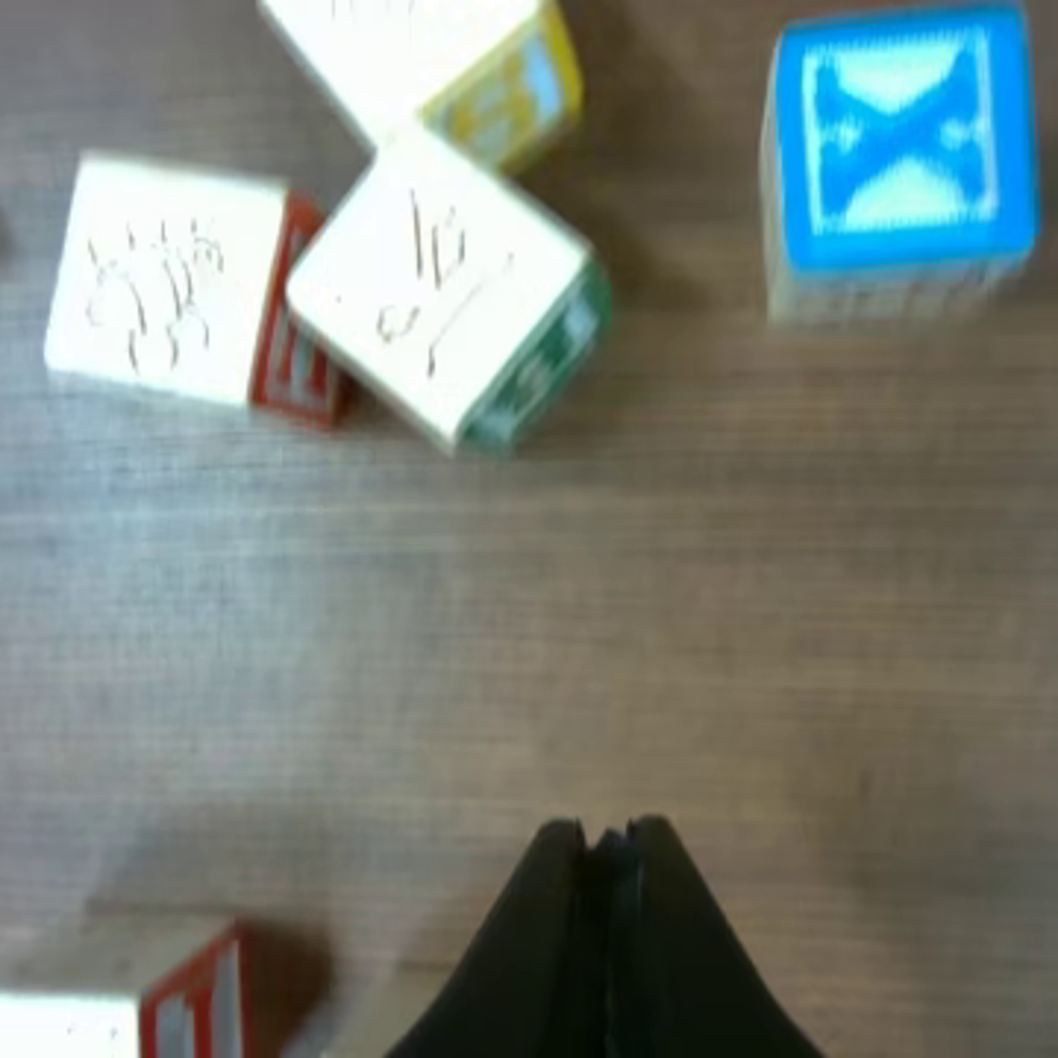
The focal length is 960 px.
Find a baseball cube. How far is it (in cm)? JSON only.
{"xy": [451, 292], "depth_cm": 12.1}
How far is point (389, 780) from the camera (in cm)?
15.3
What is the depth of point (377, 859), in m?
0.153
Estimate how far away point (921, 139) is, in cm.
11.5
